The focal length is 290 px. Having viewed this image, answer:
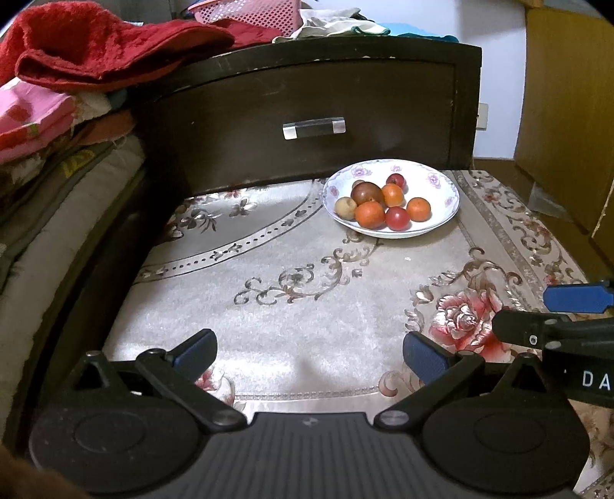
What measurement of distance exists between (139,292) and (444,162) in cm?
50.1

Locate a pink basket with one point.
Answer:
(250,15)

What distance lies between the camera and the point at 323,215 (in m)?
0.380

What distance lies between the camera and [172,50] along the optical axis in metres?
0.269

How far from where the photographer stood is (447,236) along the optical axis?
0.318m

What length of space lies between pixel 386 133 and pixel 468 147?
0.493ft

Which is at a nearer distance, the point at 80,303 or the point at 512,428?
the point at 512,428

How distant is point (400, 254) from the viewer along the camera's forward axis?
1.015 ft

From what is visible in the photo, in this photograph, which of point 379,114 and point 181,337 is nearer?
point 181,337

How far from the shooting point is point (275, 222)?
38.2 cm

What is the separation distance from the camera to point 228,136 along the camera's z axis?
38.7cm

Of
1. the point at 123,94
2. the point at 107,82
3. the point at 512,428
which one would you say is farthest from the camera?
the point at 123,94

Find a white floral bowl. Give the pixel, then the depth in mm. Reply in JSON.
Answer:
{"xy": [441, 184], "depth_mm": 352}

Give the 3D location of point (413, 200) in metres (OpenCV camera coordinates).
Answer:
(0.128, -0.081, 0.325)

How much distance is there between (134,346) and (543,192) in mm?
1056

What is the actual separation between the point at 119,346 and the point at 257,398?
0.173 metres

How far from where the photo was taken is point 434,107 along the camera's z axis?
35.5 centimetres

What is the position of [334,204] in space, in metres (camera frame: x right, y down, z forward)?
(0.032, -0.080, 0.360)

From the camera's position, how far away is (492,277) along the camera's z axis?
261 millimetres
